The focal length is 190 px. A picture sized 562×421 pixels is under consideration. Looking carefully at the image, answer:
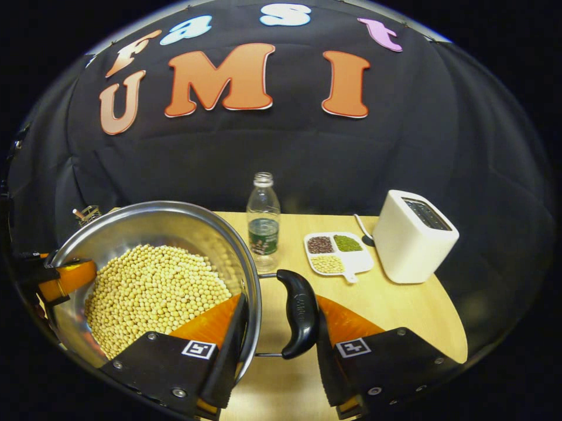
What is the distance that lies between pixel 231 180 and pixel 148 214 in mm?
441

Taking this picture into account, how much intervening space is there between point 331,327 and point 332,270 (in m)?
0.281

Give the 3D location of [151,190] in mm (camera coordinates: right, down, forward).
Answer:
(-505, -91, 602)

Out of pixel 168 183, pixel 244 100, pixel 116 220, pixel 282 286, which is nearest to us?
pixel 116 220

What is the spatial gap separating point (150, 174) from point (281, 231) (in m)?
0.535

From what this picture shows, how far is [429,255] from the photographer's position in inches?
10.11

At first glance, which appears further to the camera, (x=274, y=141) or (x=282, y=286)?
(x=274, y=141)

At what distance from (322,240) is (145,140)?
2.223ft

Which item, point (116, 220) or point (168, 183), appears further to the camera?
point (168, 183)

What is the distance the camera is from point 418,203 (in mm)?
364

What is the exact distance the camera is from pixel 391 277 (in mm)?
303

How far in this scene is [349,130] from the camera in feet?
1.633

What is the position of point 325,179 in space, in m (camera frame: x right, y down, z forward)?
(0.148, -0.115, 0.596)

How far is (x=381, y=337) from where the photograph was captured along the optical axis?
55mm

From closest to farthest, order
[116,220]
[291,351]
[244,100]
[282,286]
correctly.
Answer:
1. [291,351]
2. [116,220]
3. [282,286]
4. [244,100]

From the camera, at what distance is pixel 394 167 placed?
55.1 centimetres

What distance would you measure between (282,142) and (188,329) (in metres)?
0.556

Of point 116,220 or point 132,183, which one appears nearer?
point 116,220

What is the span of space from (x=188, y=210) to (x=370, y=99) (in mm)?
587

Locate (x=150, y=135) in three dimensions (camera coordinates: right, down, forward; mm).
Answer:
(-441, -294, 474)

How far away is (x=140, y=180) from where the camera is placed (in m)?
0.569

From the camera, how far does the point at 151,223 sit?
180 millimetres

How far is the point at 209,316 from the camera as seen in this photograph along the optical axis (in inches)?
3.49
